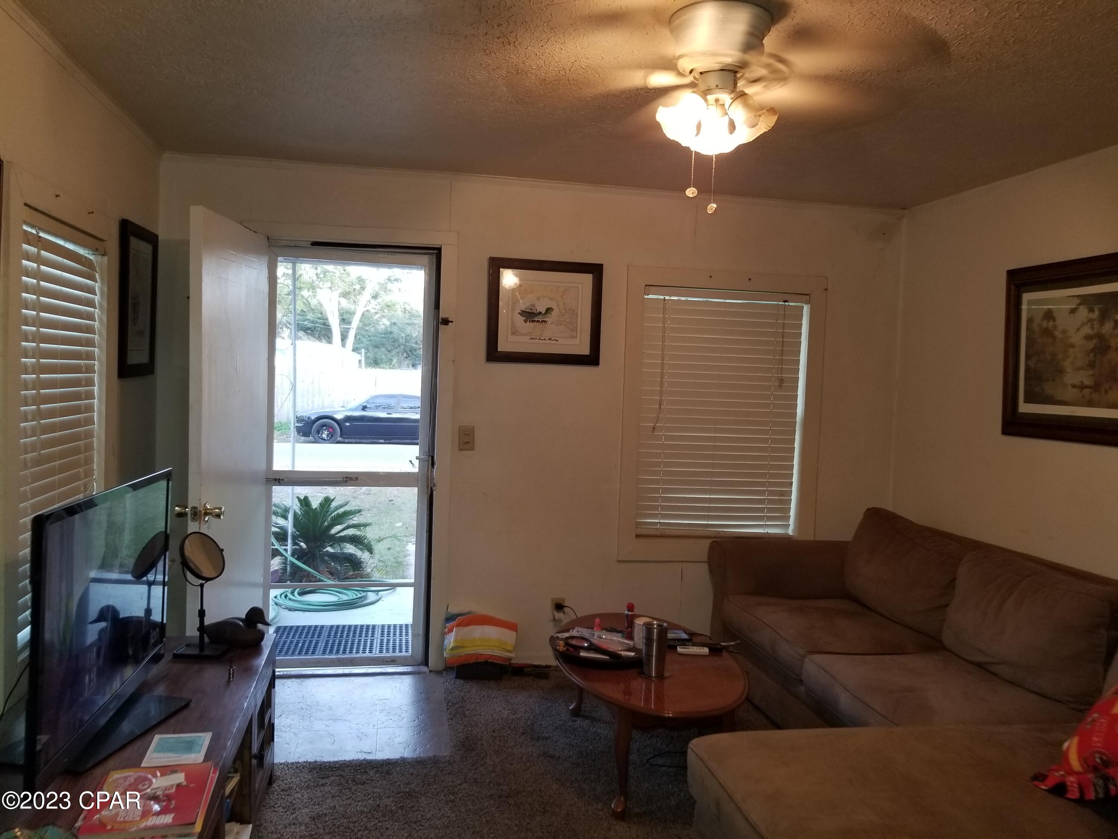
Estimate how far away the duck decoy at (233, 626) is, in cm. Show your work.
Edge pixels: (211, 643), (267, 621)
Actual size ≈ 20.1 cm
Size in the image = sqrt((267 - 211)^2 + (643 - 621)^2) = 60 px
Focal length ≈ 840 px
Depth = focal length * actual size / size in the image = 840 * 20.1 / 60 = 281.4 cm
